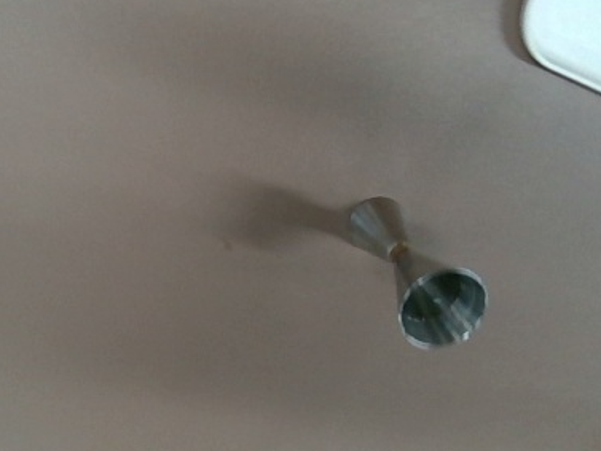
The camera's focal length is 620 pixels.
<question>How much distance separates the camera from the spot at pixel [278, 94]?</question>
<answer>~15.2 in</answer>
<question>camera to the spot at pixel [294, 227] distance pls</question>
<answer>~16.7 in</answer>
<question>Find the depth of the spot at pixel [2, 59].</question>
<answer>~13.4 in</answer>
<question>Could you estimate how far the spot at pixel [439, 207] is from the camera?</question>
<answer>~17.4 in</answer>
